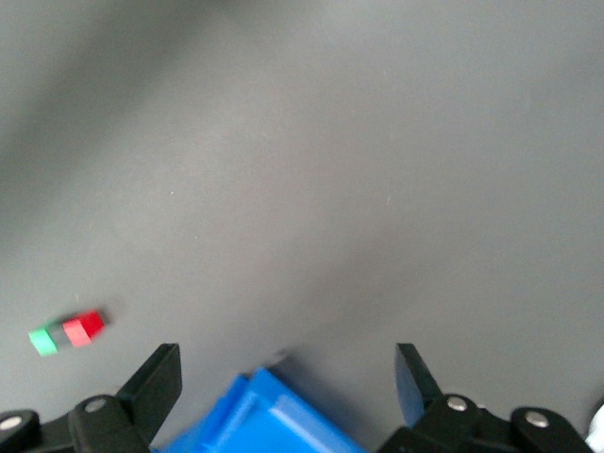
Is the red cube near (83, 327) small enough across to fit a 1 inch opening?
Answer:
no
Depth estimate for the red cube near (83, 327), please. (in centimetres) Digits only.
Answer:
57.1
